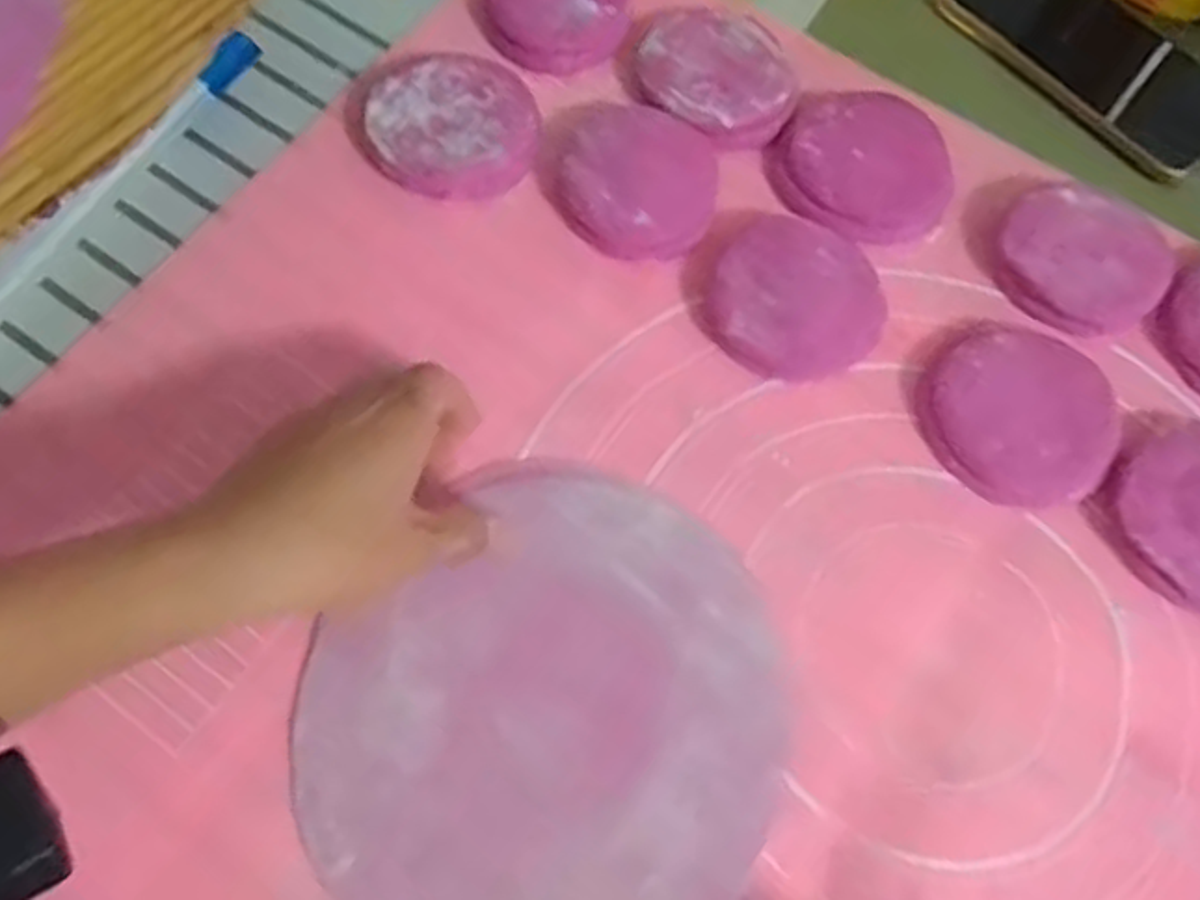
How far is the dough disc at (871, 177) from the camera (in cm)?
51.7
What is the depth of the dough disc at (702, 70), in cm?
53.4
